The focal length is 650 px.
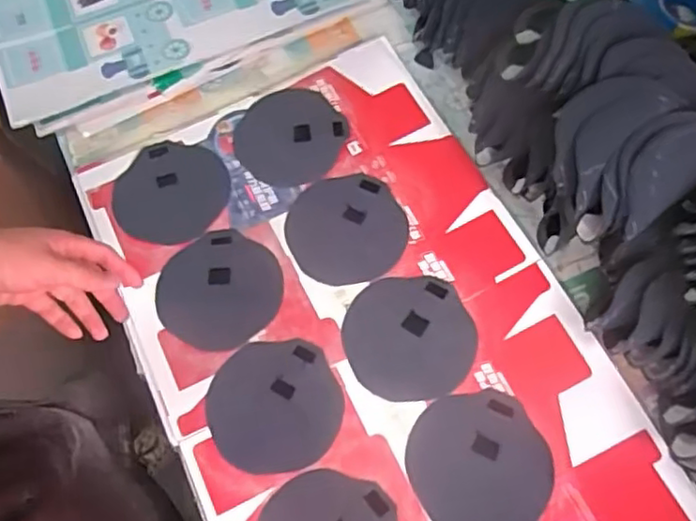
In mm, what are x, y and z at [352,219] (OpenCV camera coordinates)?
(5, -51, 817)

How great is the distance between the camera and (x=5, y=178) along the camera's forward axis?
1.150m

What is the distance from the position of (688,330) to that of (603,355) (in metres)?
0.110

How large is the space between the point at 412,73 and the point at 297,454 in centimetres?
54.2

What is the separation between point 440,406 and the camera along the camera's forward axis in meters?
0.720

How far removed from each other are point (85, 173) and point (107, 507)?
1.545ft

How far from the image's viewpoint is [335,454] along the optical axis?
701 millimetres

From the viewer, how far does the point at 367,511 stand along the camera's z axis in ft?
2.229

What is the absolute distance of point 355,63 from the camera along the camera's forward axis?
918mm

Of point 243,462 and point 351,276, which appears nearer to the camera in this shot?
point 243,462

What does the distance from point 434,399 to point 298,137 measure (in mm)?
392

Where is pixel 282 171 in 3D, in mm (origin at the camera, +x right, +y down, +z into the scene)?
(-85, -116, 856)

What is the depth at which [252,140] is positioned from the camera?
881 millimetres

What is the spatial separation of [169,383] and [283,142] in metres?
0.348

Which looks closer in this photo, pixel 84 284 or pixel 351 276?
pixel 84 284

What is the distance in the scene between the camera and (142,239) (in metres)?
0.822

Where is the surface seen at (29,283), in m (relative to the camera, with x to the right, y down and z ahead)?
(-0.265, 0.019, 0.545)

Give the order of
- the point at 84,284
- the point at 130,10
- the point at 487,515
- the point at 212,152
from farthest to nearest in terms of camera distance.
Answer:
the point at 130,10, the point at 212,152, the point at 487,515, the point at 84,284

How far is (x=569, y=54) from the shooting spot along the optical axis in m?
0.685

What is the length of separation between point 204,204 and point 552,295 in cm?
44.2

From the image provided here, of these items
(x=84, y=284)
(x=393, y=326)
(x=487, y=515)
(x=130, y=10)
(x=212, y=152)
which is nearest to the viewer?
(x=84, y=284)

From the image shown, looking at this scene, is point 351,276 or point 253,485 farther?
point 351,276

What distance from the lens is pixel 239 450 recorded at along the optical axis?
710mm
